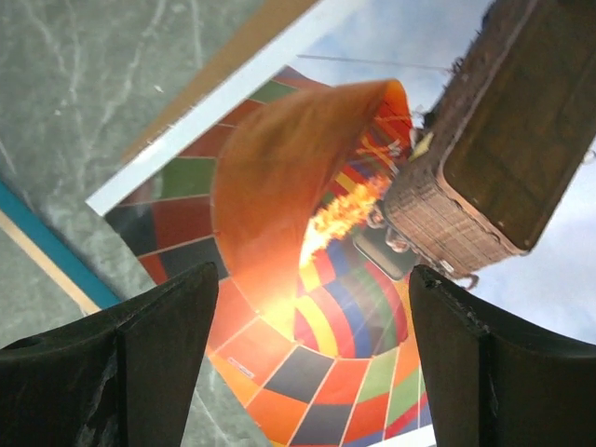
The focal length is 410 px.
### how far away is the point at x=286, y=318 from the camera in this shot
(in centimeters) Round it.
around 30 centimeters

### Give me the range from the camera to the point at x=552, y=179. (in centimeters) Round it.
around 22 centimeters

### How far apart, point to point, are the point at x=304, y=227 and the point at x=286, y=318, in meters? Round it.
around 0.07 meters

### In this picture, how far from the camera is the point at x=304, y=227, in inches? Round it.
around 11 inches

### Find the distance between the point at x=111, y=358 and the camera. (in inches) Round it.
around 3 inches

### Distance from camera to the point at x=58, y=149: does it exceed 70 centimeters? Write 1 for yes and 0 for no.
0

